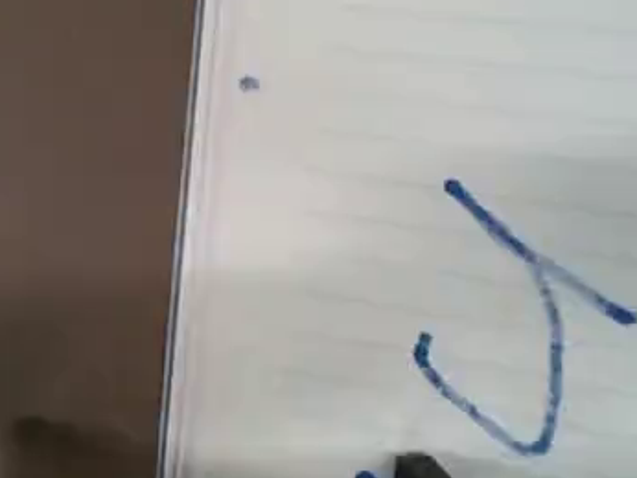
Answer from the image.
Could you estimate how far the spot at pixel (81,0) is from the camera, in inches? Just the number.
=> 5.8
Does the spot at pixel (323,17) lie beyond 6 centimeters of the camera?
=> Yes
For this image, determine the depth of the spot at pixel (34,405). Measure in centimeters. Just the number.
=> 15.3
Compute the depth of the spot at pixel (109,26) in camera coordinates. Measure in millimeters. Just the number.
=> 147
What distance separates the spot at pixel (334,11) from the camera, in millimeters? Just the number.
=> 141
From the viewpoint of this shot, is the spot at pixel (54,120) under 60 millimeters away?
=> No
